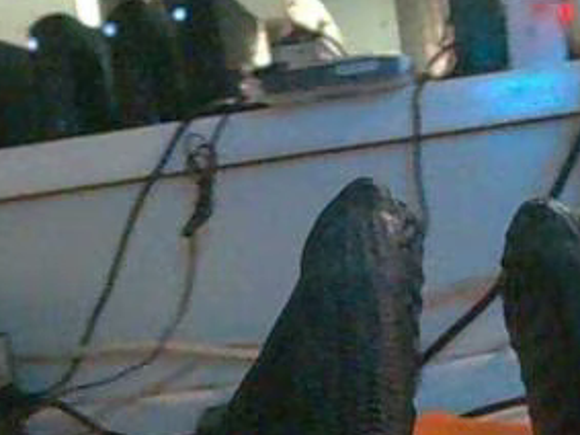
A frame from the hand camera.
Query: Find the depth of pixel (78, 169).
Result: 62.7 cm
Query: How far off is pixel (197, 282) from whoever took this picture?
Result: 62.9 cm
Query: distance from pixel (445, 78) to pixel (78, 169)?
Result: 27.5 cm
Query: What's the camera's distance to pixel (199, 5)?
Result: 65.7 cm
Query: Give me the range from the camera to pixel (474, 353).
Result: 59.8 cm
